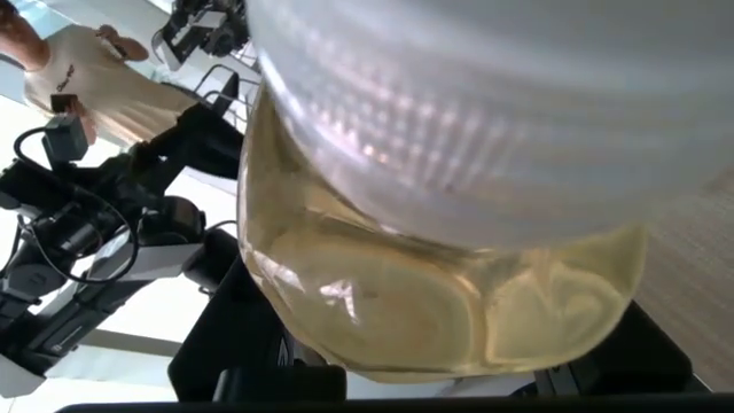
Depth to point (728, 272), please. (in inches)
approximately 10 in
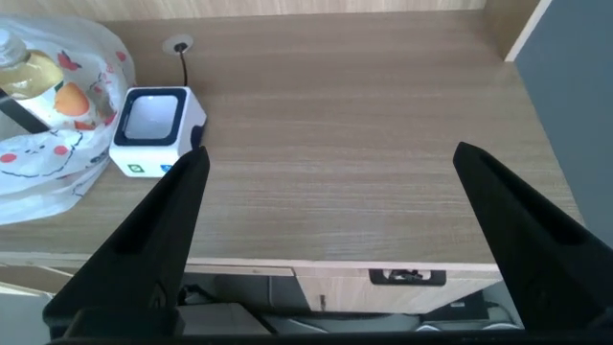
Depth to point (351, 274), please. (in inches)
approximately 19 in
